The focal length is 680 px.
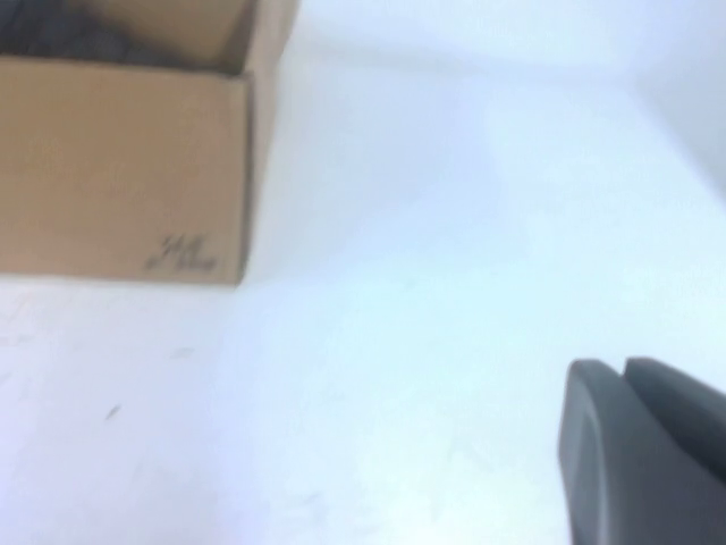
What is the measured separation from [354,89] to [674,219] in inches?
12.16

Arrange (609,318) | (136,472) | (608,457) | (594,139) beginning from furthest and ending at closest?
(594,139)
(609,318)
(136,472)
(608,457)

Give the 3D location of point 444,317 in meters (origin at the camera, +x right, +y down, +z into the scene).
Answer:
(0.053, 0.022, 0.401)

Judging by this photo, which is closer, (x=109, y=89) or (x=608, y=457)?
(x=608, y=457)

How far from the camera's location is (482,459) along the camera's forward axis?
0.32 meters

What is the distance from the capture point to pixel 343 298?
0.40m

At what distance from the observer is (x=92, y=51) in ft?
1.54

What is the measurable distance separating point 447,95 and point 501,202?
0.20 metres

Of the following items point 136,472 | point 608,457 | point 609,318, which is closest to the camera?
point 608,457

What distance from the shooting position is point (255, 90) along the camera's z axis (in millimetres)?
326

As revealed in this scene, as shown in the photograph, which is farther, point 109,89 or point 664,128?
point 664,128

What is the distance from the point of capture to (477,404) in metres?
0.35

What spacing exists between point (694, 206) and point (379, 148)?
25.5cm

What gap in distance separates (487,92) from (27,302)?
19.30 inches

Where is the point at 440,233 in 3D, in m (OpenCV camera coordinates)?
(0.061, -0.033, 0.472)

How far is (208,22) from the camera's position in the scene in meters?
0.49

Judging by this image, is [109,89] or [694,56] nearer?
[109,89]

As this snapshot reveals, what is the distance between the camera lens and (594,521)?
0.10m

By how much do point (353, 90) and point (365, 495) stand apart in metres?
0.45

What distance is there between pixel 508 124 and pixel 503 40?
15.9cm

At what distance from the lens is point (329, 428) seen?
325 mm

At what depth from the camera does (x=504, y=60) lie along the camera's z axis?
29.66 inches

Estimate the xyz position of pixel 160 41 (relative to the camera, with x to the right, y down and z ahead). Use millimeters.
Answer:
(-139, -172, 496)
